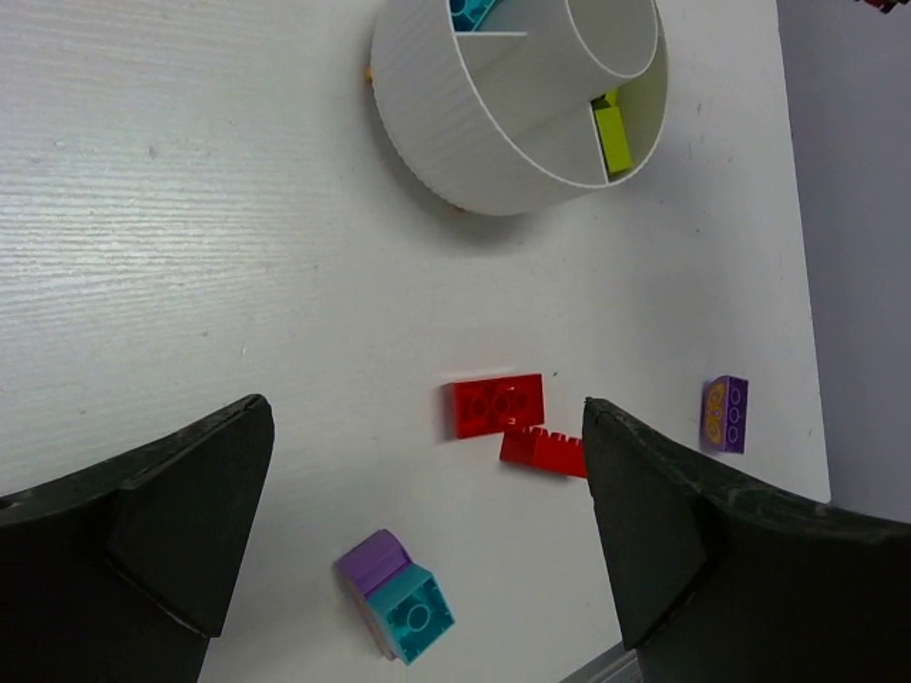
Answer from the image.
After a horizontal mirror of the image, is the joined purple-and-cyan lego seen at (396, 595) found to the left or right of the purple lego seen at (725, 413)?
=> Right.
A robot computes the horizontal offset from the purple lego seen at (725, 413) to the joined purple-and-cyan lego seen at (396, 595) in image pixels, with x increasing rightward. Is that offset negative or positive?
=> Negative.
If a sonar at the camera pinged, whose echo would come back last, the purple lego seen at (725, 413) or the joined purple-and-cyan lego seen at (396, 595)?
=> The purple lego.
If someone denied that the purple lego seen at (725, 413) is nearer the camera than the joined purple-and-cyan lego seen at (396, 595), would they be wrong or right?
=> Right.
